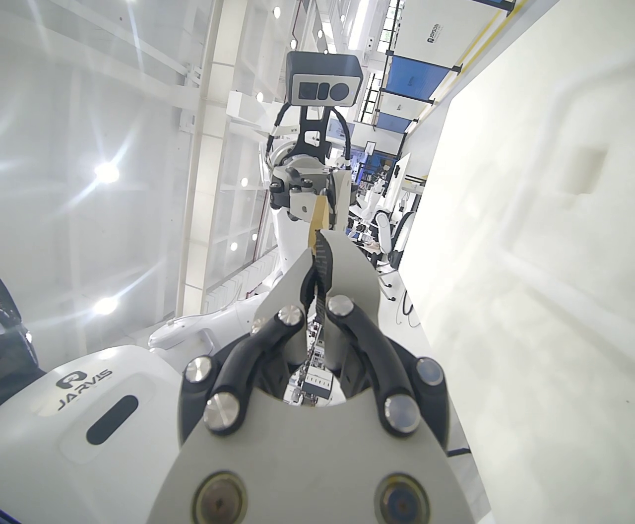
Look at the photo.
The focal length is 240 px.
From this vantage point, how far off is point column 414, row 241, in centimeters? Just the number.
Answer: 75.7
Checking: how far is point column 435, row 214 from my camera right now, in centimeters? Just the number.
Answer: 63.5
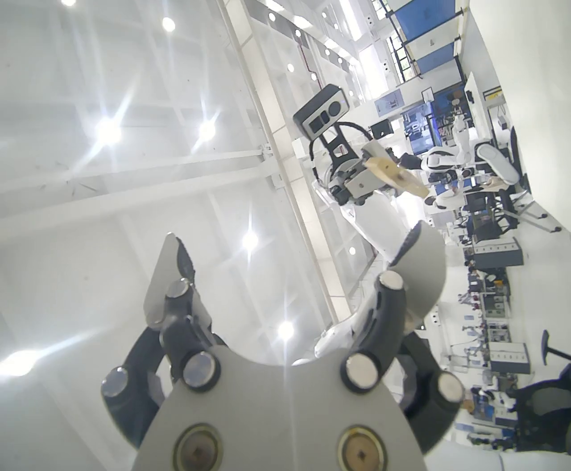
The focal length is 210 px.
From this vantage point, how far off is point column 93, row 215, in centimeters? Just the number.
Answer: 325.6
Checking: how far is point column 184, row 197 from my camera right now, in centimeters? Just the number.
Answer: 391.5
